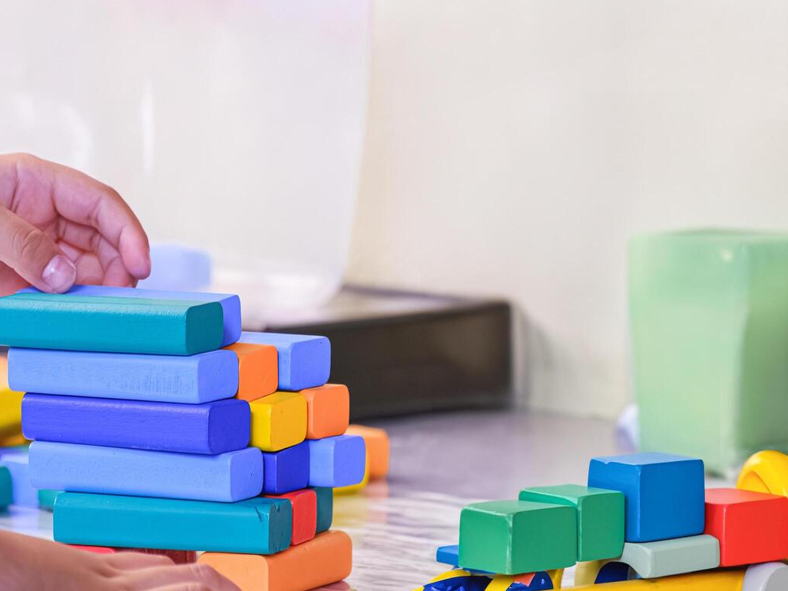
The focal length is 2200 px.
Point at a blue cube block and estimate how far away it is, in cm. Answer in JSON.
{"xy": [655, 493], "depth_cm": 70.4}
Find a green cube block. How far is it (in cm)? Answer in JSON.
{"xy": [517, 537], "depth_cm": 68.5}
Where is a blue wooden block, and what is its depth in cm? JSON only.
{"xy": [173, 522], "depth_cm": 71.7}
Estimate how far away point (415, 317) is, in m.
1.073
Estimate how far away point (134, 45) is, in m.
1.057
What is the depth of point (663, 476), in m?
0.705
